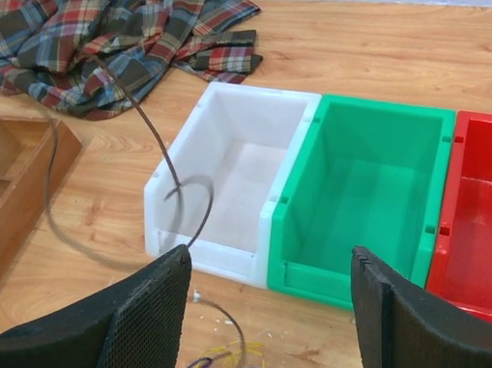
How far from the tips of my gripper is the white plastic bin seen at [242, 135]?
Answer: The distance from the fingertips to the white plastic bin is 33.4 centimeters.
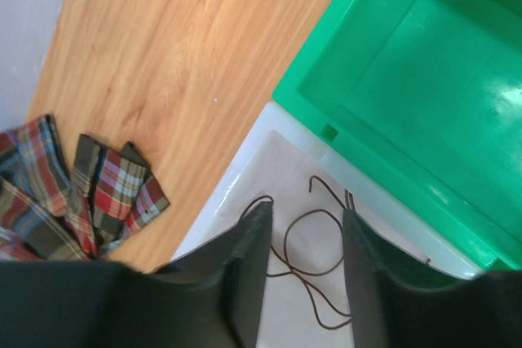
How far from the tips of my gripper is the plaid cloth seen at [58, 217]?
Answer: The distance from the fingertips to the plaid cloth seen at [58, 217] is 32.2 centimeters.
